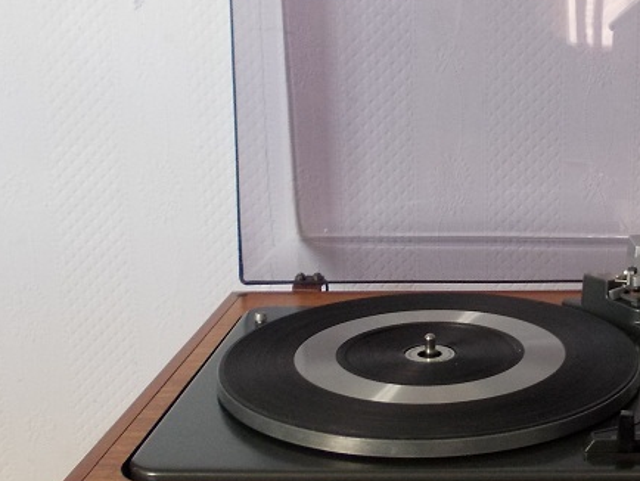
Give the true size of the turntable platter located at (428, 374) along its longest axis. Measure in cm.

Somewhere around 24.9 cm.

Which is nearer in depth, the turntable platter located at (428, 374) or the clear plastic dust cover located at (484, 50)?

The turntable platter sits closer.

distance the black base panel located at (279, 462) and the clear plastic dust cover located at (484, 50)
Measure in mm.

About 416 mm apart.

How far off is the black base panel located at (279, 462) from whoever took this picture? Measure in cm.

Maybe 81.2 cm.

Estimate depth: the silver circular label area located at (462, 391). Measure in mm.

Maybe 870 mm.

